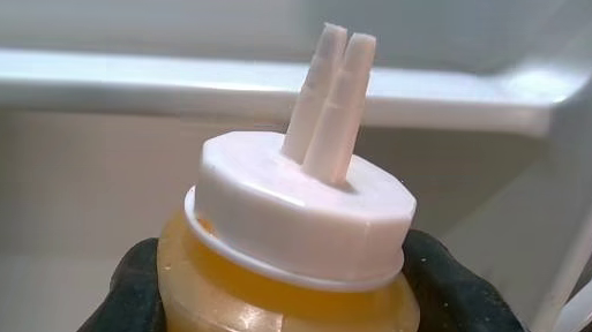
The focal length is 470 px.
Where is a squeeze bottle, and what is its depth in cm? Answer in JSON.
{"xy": [291, 307], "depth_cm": 6.2}
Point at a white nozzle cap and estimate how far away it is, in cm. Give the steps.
Position in the image: (321, 223)
Opposite edges: (280, 279), (346, 47)
Apparent size = √((346 - 280)² + (279 - 47)²) = 241 px
Physical size ≈ 3.1 cm
Depth = focal length × physical size / apparent size = 470 × 3.1 / 241 = 6.0 cm
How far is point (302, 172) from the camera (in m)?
0.066
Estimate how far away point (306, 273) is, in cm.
6.0
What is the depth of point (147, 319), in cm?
6.3
